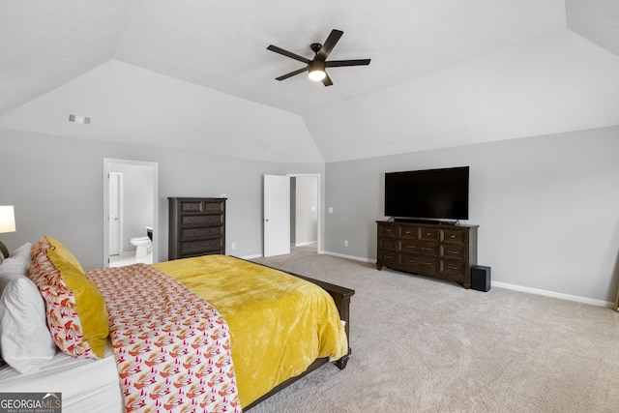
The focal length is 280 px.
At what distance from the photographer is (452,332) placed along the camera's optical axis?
2900mm

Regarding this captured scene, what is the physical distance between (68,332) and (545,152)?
5430mm

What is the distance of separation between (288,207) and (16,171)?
4740mm

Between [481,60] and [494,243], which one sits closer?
[481,60]

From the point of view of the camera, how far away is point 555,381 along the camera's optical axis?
2.12m

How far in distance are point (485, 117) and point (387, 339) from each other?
11.6 feet

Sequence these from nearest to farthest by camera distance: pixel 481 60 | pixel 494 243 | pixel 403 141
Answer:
1. pixel 481 60
2. pixel 494 243
3. pixel 403 141

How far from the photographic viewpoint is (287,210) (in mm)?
7000

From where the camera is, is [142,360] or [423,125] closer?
[142,360]

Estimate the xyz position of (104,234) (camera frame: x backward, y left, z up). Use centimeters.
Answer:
(-461, 335, -46)

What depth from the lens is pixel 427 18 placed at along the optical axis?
272 cm

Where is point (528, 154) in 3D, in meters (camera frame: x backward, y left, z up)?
(-4.16, -3.24, 0.77)

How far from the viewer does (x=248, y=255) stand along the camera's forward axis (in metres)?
6.48

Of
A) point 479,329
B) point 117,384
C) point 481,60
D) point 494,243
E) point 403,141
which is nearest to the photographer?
point 117,384

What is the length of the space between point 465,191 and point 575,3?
8.57 feet

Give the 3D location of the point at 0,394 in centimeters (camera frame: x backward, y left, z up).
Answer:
(-112, 123, -75)

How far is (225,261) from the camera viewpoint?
9.91 feet

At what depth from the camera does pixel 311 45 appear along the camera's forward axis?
3.01 metres

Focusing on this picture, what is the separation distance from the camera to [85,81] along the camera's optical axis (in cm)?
359

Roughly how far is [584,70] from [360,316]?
3804 millimetres

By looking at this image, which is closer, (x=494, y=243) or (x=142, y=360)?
(x=142, y=360)

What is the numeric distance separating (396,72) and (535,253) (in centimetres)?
331

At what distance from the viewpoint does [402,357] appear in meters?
2.43
